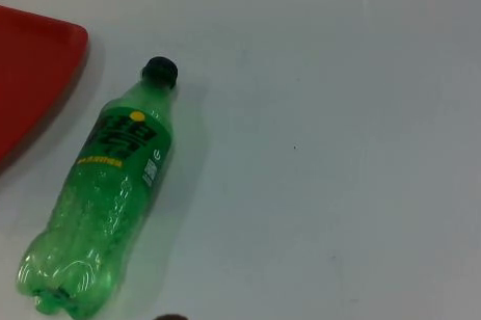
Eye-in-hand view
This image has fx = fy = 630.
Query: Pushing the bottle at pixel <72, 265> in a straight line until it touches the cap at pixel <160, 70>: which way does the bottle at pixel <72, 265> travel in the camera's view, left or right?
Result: Right.
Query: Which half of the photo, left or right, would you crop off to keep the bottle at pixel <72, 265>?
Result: Right.
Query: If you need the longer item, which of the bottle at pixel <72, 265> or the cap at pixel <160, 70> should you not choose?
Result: The cap.
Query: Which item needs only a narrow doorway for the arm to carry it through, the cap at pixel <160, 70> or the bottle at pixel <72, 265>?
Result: The cap.
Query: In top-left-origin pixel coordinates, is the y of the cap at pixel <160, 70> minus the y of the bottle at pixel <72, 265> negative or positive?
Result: Negative.
